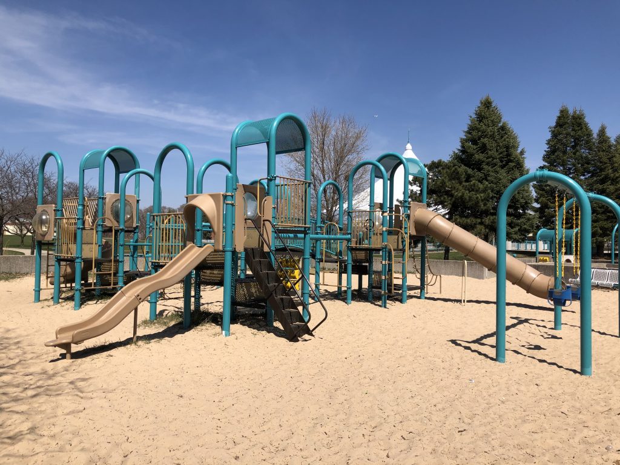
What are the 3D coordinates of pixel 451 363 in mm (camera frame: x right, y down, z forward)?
(2067, 1908, 6562)

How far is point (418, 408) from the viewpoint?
4.77 metres

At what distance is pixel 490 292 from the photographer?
48.8 ft

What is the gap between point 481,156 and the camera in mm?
31203

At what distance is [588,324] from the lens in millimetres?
6043

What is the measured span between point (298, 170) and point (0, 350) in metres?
23.2

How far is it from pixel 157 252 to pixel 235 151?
8.64 feet

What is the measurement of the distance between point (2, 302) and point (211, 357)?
8019mm

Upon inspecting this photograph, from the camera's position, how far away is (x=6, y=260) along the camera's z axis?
18.5 metres

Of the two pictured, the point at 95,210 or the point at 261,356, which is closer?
the point at 261,356

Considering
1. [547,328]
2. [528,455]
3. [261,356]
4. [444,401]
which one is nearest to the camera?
[528,455]

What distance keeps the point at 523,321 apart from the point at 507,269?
193 cm

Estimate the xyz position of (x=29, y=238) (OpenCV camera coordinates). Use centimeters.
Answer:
(-3793, 78, 6094)

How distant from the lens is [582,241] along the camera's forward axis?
20.2 feet

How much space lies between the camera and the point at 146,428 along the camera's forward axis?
4.19 m

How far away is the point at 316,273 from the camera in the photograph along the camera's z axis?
12477mm

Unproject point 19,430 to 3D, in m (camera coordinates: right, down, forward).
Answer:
(-2.61, 1.78, 4.05)

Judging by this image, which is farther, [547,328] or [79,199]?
[79,199]

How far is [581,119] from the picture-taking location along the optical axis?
3581 cm

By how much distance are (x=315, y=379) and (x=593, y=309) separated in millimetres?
8917

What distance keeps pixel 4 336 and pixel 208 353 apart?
3.95 m

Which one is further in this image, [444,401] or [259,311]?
[259,311]

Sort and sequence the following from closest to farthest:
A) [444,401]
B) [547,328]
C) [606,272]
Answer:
[444,401]
[547,328]
[606,272]
